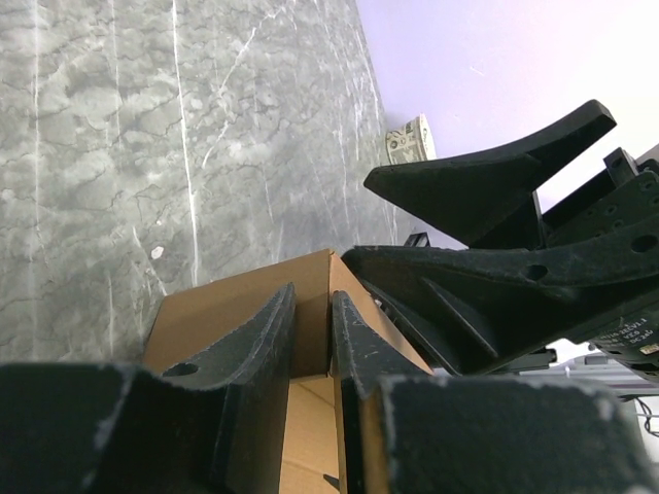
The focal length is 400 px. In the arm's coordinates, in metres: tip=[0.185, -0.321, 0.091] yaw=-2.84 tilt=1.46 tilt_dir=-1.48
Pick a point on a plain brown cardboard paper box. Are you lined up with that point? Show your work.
Plain brown cardboard paper box: pixel (198, 316)
Going straight down, the gripper lands at: (219, 312)
Gap right in the picture ≈ 0.000 m
Gap up in the picture ≈ 0.000 m
Picture right, in the arm's axes = (cos(yaw), sin(yaw)) = (cos(-2.84), sin(-2.84)) = (-0.955, -0.297)
Picture up, in the arm's axes = (-sin(yaw), cos(yaw)) = (0.297, -0.955)
Move = gap right · picture right + gap up · picture up = 0.000 · (-0.955, -0.297) + 0.000 · (0.297, -0.955) = (0.000, 0.000) m
Target = tip + move = (0.185, -0.321) + (0.000, 0.000) = (0.185, -0.321) m
Length of the move = √(0.000² + 0.000²) = 0.000 m
Lined up (within 0.02 m)? 0.000 < 0.02, so yes
